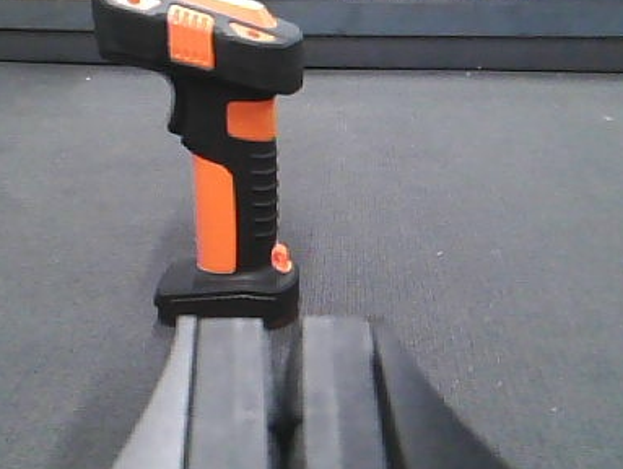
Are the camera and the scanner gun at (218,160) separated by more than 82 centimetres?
no
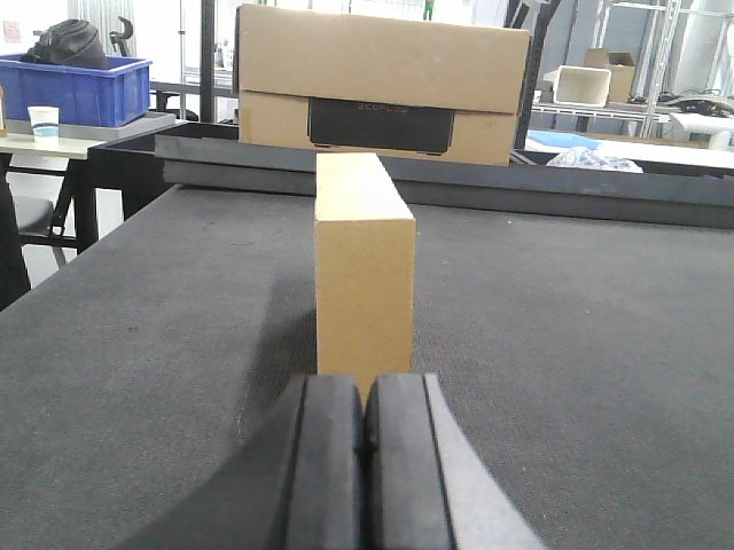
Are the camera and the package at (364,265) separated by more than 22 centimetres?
yes
